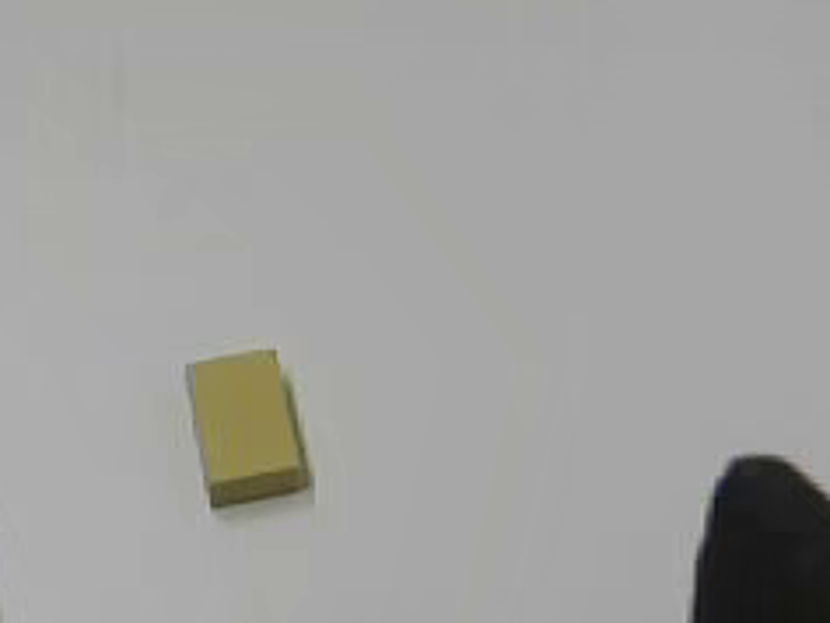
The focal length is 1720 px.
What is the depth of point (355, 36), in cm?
46.1
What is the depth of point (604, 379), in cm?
39.6
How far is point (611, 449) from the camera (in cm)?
38.4
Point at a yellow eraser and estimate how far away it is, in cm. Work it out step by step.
Location: (243, 411)
Opposite edges: (233, 359), (261, 500)
Size in the image = sqrt((261 - 233)^2 + (500 - 359)^2) = 144 px
Real size: about 3.2 cm
Depth = focal length * real size / size in the image = 1720 * 3.2 / 144 = 38.2 cm
